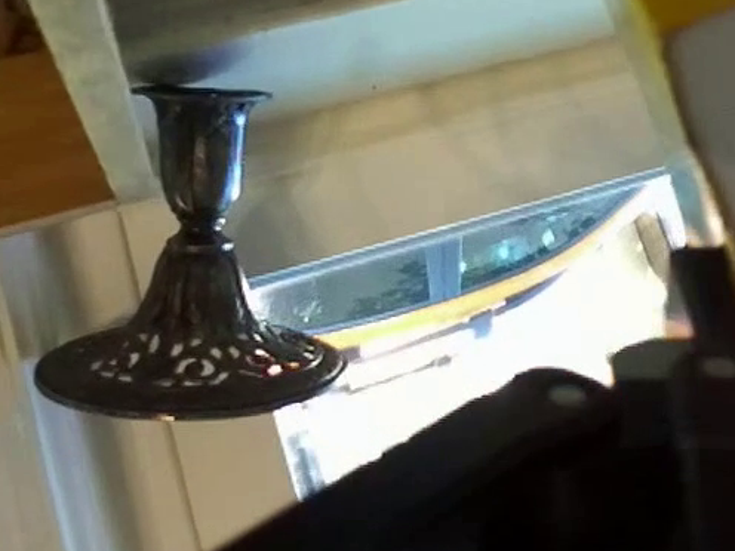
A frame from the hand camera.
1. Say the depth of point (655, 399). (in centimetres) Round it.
13
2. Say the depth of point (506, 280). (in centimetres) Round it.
45
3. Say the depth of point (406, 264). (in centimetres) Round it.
43
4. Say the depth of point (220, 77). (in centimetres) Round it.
36
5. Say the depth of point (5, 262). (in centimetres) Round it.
36
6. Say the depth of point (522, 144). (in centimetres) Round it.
42
